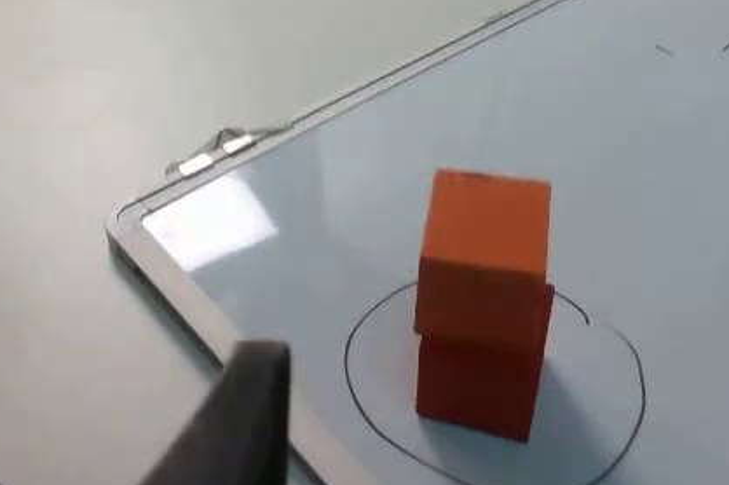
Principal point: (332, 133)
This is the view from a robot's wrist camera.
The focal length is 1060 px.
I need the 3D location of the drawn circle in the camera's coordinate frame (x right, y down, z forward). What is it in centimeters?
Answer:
[9.8, 14.0, 45.9]
